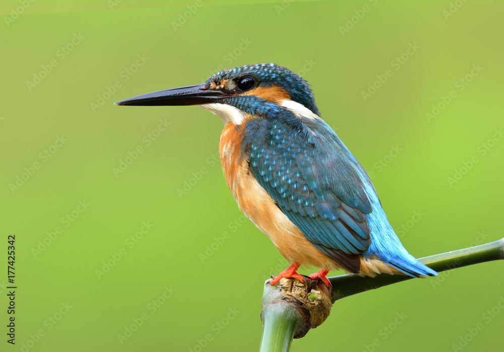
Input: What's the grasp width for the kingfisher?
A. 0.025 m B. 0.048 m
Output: B
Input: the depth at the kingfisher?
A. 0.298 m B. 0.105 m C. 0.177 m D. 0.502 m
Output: A
